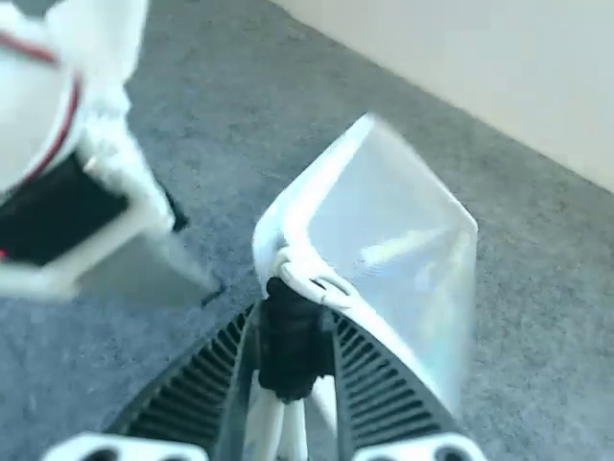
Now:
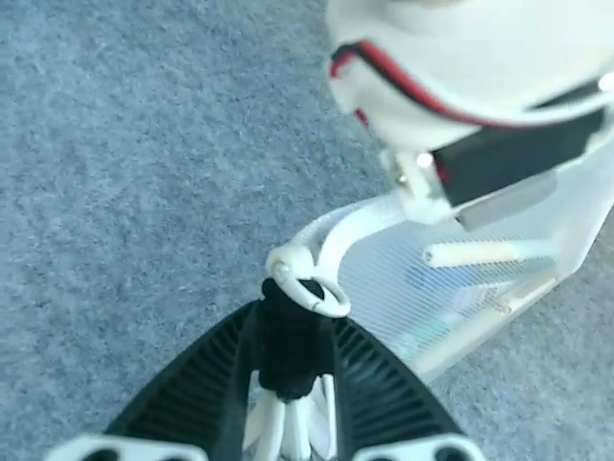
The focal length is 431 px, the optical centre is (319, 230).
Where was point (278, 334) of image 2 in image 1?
moved
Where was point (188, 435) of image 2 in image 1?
on the gripper
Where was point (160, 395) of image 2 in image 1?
on the gripper
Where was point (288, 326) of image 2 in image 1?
moved
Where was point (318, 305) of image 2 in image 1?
moved
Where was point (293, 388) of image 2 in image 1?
on the gripper
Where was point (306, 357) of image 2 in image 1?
on the gripper
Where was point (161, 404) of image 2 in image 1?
on the gripper
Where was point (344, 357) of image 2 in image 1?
on the gripper
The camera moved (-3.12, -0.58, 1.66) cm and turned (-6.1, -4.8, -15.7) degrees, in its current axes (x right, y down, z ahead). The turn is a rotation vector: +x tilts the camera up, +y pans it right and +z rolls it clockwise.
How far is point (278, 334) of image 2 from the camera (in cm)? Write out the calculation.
Match in image 1: it moved, so can't triangulate
Estimated depth: about 11.7 cm
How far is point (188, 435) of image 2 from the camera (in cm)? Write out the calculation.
Match in image 1: it moves with the camera, so can't triangulate
Estimated depth: about 7.9 cm
